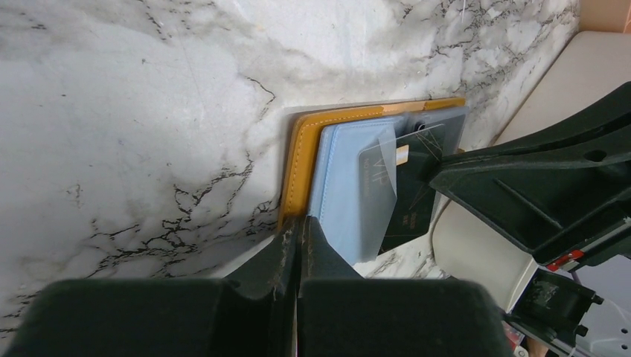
Question: Depth to pixel (67, 222), please.
(1) 9cm
(2) 5cm
(3) 33cm
(4) 17cm
Answer: (1) 9cm

Question: Give the depth of pixel (443, 273) relative to the camera.
(1) 62cm
(2) 39cm
(3) 25cm
(4) 97cm
Answer: (2) 39cm

Question: hey which is further back, pixel (467, 268) or pixel (123, 261)
(1) pixel (123, 261)
(2) pixel (467, 268)
Answer: (2) pixel (467, 268)

Question: Checking: how far is pixel (369, 275) from my camera right now?
(1) 25cm
(2) 59cm
(3) 38cm
Answer: (1) 25cm

Question: Which is farther away in this picture, pixel (321, 21) or pixel (457, 84)?
(1) pixel (457, 84)
(2) pixel (321, 21)
Answer: (1) pixel (457, 84)

